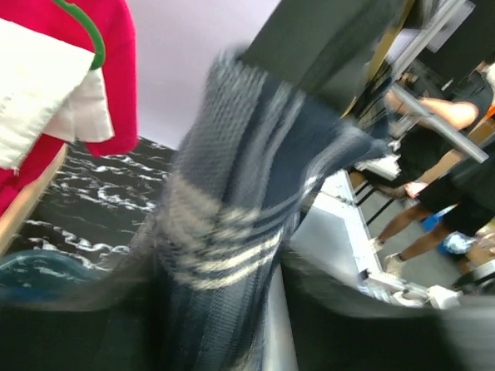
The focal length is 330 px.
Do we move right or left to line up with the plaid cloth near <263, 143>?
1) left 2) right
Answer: 2
